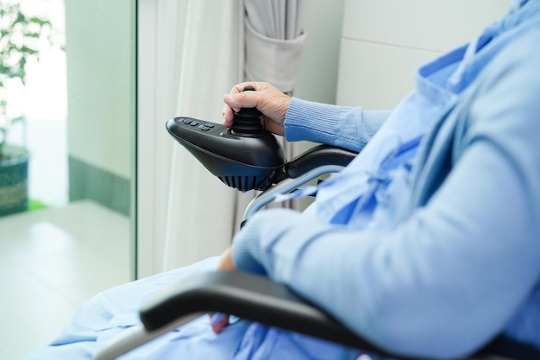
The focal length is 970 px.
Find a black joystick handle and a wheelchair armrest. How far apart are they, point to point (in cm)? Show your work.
Black joystick handle: pixel (248, 121), depth: about 137.2 cm
Wheelchair armrest: pixel (318, 160), depth: about 135.6 cm
Gap in the image plane: about 11.4 cm
Depth gap = 137.2 - 135.6 = 1.6 cm
Total distance = sqrt(gap in the image plane^2 + depth gap^2) = sqrt(11.4^2 + 1.6^2) = 11.5 cm
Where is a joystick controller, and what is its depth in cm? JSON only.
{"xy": [233, 148], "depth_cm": 133.7}
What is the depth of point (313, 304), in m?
1.009
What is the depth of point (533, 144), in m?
0.965
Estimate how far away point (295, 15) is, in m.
1.885
